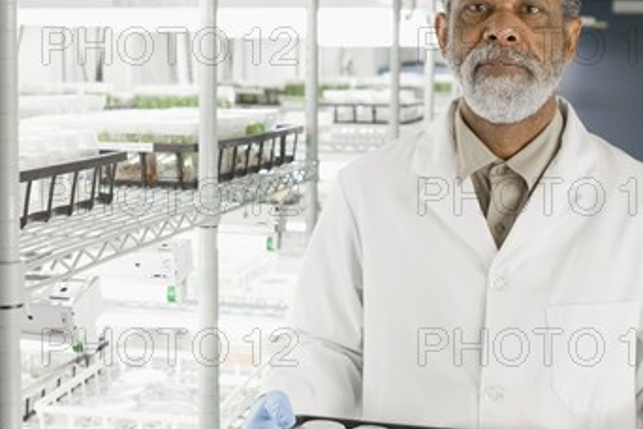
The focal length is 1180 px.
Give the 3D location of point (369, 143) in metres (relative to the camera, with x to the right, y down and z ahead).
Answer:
(0.18, -0.27, 4.49)

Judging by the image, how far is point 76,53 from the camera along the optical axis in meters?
5.43

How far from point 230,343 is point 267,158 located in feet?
1.99

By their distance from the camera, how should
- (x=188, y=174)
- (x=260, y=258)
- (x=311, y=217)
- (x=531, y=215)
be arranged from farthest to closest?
(x=260, y=258), (x=311, y=217), (x=188, y=174), (x=531, y=215)

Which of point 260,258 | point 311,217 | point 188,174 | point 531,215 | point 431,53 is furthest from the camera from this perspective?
point 431,53

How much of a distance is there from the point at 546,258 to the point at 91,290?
0.81 metres

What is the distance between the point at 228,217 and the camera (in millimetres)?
3220

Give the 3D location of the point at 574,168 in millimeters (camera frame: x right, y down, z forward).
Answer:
(448, -81, 2144)

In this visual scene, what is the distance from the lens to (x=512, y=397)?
2.10m

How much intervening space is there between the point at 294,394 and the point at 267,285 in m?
1.67

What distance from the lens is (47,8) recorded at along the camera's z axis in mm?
3296

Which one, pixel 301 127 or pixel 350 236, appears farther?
pixel 301 127

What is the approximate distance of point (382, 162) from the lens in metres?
2.29

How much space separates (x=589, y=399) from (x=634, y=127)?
861 cm

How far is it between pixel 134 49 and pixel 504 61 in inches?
166

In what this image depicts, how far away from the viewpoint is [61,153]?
2.07m

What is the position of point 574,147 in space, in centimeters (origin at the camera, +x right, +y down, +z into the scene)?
(45, -12, 217)

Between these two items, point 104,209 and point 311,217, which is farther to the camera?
point 311,217

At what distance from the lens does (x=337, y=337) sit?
226 cm

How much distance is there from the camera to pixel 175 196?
8.00 ft

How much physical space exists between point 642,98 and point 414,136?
27.8 ft

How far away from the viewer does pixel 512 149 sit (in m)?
2.22
